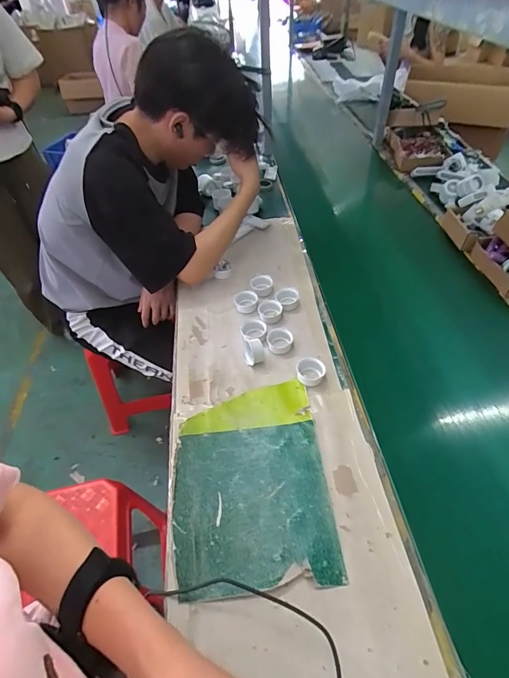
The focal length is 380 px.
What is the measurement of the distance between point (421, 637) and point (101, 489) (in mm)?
693

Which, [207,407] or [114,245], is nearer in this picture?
[207,407]

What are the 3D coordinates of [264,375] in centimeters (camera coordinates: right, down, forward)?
(1.9, 7.3, 75.9)

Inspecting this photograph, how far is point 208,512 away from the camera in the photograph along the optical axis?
58.0 cm

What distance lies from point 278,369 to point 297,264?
338mm

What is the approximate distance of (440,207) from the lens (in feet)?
3.726

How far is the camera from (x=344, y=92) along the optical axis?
75.43 inches

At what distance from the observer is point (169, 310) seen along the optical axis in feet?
3.301

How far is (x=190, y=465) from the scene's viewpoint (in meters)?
0.630

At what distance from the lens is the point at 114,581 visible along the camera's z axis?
29.3 centimetres

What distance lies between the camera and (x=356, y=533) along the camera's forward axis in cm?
54.8

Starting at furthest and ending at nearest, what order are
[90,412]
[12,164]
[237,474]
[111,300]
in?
[90,412], [12,164], [111,300], [237,474]

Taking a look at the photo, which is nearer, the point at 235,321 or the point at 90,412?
the point at 235,321

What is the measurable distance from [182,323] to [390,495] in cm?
53.4

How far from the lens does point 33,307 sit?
5.582 feet

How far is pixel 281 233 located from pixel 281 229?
2.0 centimetres

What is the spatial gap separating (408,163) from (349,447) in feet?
3.521

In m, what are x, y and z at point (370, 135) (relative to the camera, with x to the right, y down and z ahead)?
(0.474, -0.829, 1.551)

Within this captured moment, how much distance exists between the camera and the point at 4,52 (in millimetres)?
1150

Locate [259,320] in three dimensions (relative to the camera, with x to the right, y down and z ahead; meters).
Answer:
(0.011, -0.042, 0.843)

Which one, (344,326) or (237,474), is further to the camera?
(344,326)

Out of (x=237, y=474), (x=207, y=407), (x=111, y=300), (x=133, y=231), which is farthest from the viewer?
(x=111, y=300)

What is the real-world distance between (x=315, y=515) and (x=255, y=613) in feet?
0.493
